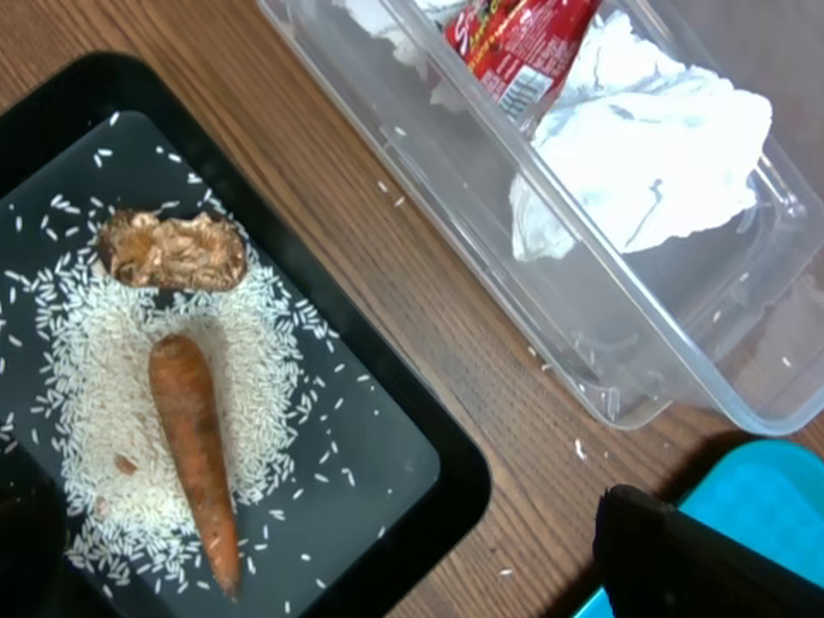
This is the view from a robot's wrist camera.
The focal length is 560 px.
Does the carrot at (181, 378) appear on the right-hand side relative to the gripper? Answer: Nope
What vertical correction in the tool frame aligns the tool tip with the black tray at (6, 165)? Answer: Up by 2.1 cm
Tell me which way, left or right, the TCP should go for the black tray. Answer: Left
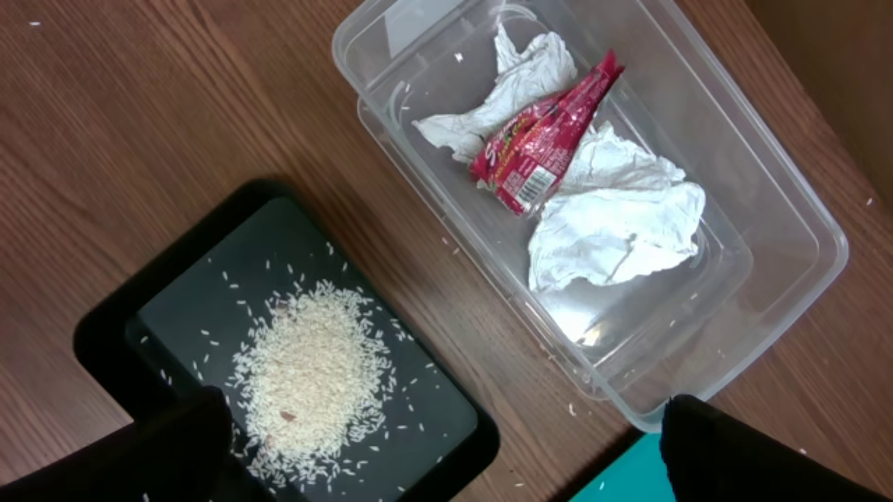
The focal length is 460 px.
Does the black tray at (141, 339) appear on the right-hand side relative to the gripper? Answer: Nope
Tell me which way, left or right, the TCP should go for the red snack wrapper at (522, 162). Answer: Right
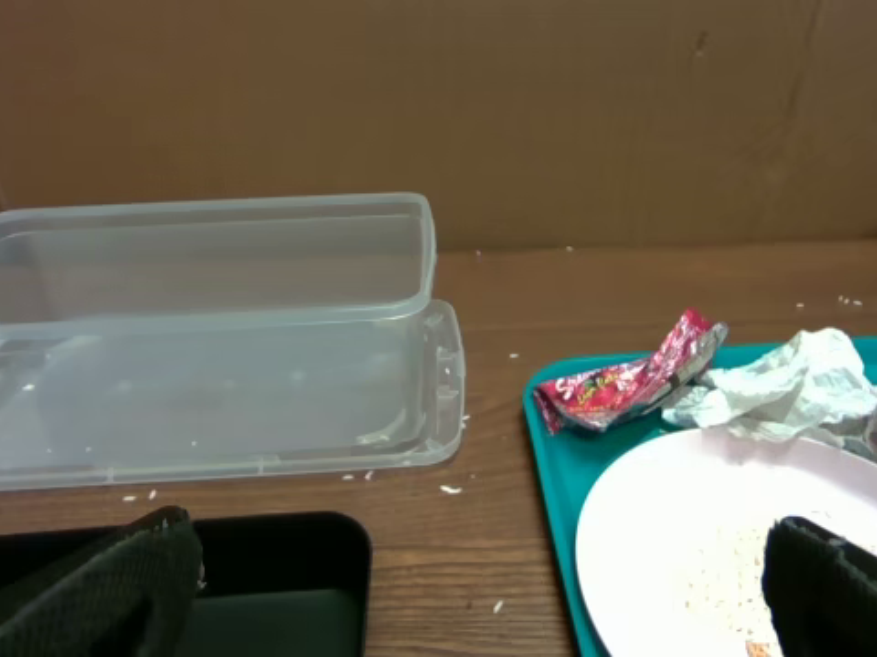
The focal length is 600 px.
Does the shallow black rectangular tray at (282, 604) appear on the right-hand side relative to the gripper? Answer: Nope
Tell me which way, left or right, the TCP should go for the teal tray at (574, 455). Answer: Right
